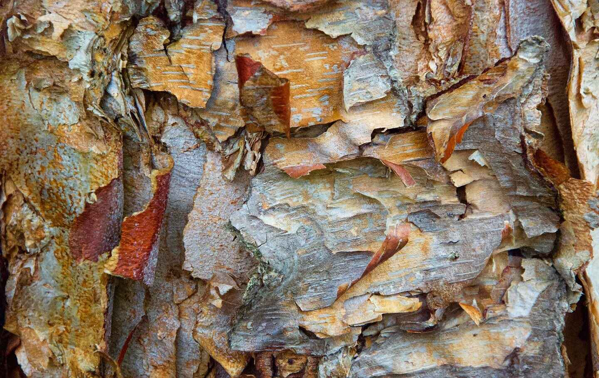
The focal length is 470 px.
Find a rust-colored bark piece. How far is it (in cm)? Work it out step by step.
Pixel: (142, 233)
Edges: (125, 277), (171, 159)
Apparent span = sqrt((171 - 125)^2 + (277 - 159)^2) = 127 px
True span: about 6.0 cm
Depth = focal length * true span / apparent span = 470 * 6.0 / 127 = 22.2 cm
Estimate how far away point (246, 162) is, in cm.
23.9
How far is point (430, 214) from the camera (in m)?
0.243
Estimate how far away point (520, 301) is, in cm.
24.4
